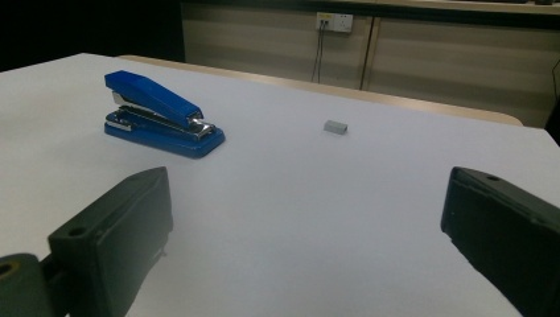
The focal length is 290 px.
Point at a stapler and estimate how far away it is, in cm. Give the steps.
Pixel: (156, 120)
Edges: (153, 146), (169, 90)
Span in pixels = √((169 - 153)² + (146 - 90)²) = 58 px
Actual span ≈ 5.8 cm
Depth = focal length × actual span / span in pixels = 290 × 5.8 / 58 = 29.0 cm
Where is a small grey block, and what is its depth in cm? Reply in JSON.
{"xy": [334, 127], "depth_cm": 32.1}
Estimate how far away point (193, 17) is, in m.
1.591
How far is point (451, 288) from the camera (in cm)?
16.6
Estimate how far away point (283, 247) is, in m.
0.188
